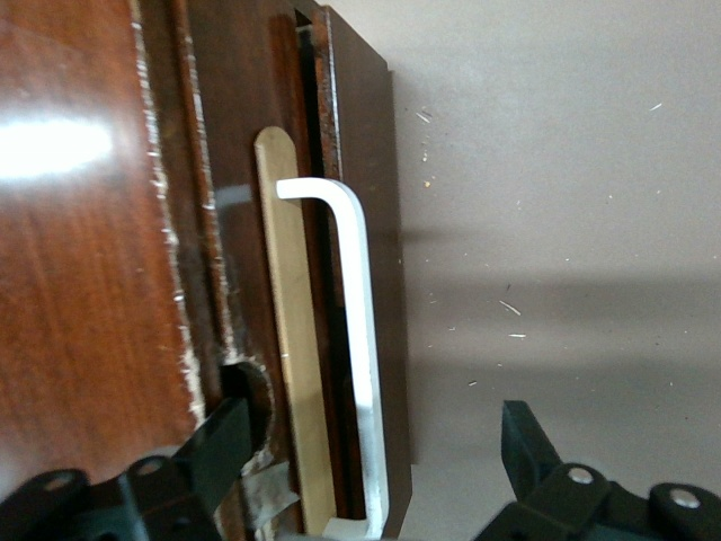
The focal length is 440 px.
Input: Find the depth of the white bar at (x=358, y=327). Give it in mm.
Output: 169 millimetres
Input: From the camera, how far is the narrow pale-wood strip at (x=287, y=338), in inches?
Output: 6.7 inches
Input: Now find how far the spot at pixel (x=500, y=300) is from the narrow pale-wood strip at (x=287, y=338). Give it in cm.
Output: 18.4 centimetres
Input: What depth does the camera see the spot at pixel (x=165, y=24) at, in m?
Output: 0.123 metres
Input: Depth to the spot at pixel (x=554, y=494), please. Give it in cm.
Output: 9.6 centimetres
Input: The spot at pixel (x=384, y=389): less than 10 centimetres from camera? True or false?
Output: false
